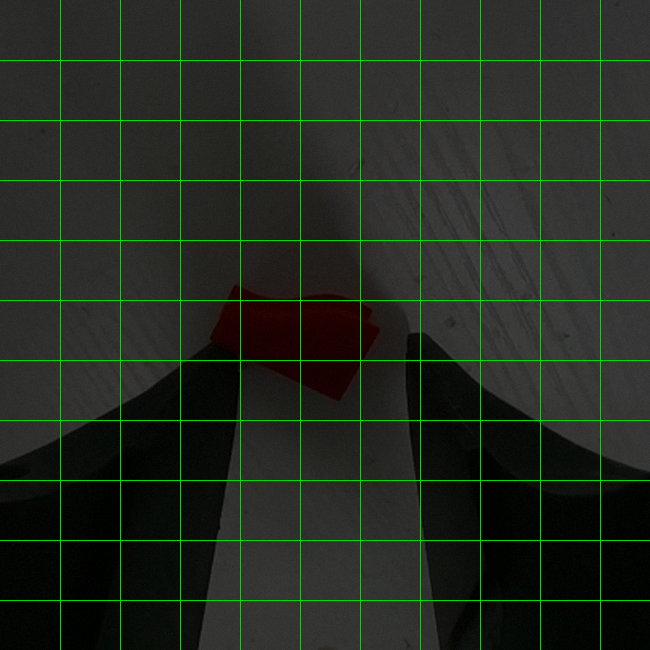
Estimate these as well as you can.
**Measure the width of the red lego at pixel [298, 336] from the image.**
1.9 cm

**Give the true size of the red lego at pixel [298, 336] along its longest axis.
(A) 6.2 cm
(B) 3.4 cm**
B

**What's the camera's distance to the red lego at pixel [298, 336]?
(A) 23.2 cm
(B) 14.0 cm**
B

